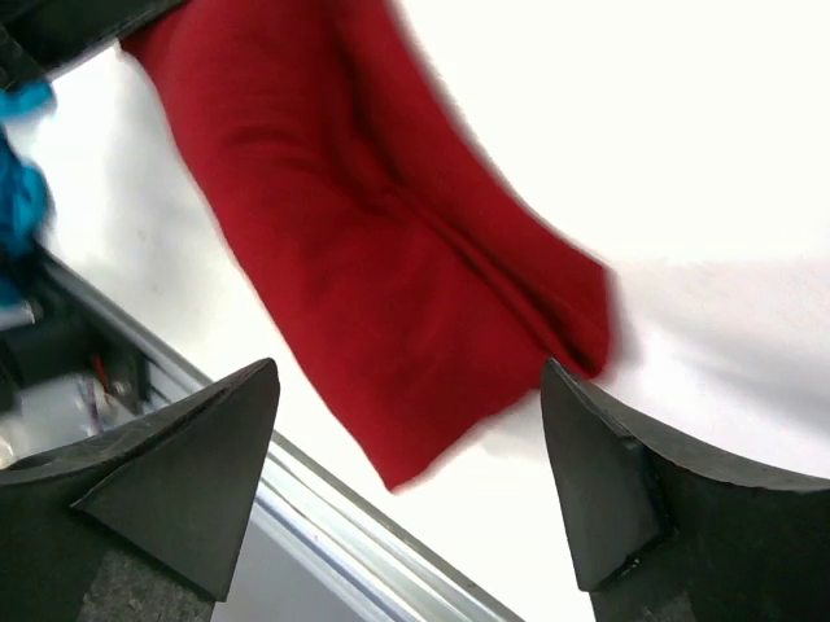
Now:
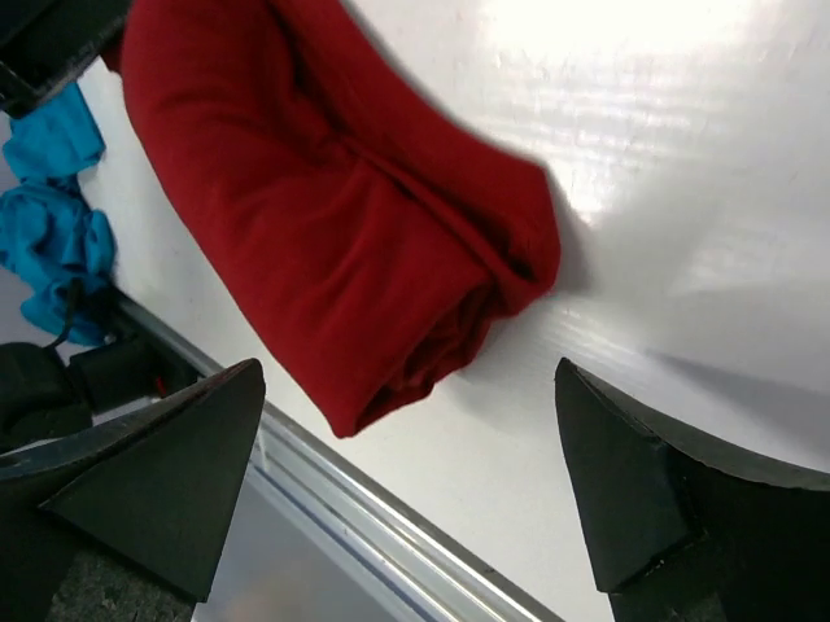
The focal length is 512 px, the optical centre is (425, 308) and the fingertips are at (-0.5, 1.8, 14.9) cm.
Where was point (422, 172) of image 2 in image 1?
[482, 245]
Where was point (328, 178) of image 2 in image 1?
[388, 232]
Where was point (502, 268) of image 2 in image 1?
[561, 353]
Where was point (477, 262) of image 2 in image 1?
[538, 344]
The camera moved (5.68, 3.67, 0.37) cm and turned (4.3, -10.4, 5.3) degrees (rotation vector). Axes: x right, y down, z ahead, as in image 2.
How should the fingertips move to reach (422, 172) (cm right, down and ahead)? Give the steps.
Same point in image 1: (482, 245)
Lens distortion: small
Corrected for the turn = (482, 245) rotated by (-4.3, 10.4, -5.3) degrees = (574, 273)
Shift in x = 574 - 422 = 152 px
Pixels from centre = 574 - 425 = 149 px
Depth = (focal length * move right - pixels from centre * move ahead) / shift = (512 * 5.68 - 149 * 0.37) / 152 = (2908.16 - 55.13) / 152 = 2853.03 / 152 = 18.8 cm
Right of the camera = (x - centre x) * depth / focal length = (422 - 425) * 18.8 / 512 = -0.1 cm
Down from the camera = (y - centre y) * depth / focal length = (172 - 308) * 18.8 / 512 = -5.0 cm
From the fingertips = (right, down, depth) - fingertips = (-0.1, -5.0, 18.8) - (-0.5, 1.8, 14.9) = (0.4, -6.8, 3.9) cm
Between the fingers? no
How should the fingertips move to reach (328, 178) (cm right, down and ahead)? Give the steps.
Same point in image 1: (388, 232)
Lens distortion: small
Corrected for the turn = (388, 232) rotated by (-4.3, 10.4, -5.3) degrees = (476, 270)
Shift in x = 476 - 328 = 148 px
Pixels from centre = 476 - 425 = 51 px
Depth = (focal length * move right - pixels from centre * move ahead) / shift = (512 * 5.68 - 51 * 0.37) / 148 = (2908.16 - 18.87) / 148 = 2889.29 / 148 = 19.5 cm
Right of the camera = (x - centre x) * depth / focal length = (328 - 425) * 19.5 / 512 = -3.7 cm
Down from the camera = (y - centre y) * depth / focal length = (178 - 308) * 19.5 / 512 = -5.0 cm
From the fingertips = (right, down, depth) - fingertips = (-3.7, -5.0, 19.5) - (-0.5, 1.8, 14.9) = (-3.2, -6.8, 4.6) cm
Between the fingers? no
